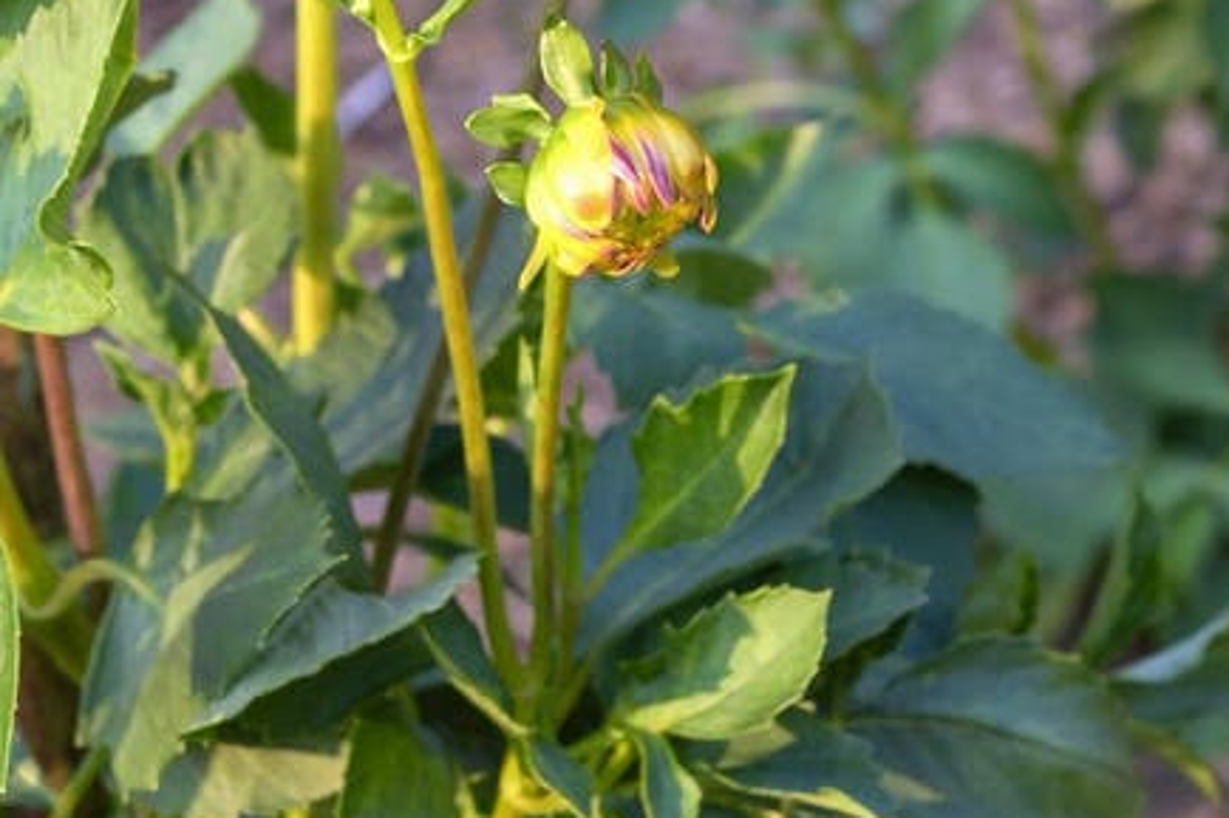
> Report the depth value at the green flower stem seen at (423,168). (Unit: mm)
Roughly 686 millimetres.
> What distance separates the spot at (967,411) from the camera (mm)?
Roughly 818 millimetres.
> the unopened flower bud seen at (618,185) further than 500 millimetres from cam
Yes.
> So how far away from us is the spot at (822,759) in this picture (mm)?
Roughly 728 millimetres.
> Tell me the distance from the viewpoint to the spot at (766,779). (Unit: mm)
Roughly 719 millimetres.
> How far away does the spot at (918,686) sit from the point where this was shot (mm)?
Roughly 774 millimetres.
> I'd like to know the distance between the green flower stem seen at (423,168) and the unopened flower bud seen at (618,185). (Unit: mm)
Roughly 47 millimetres.
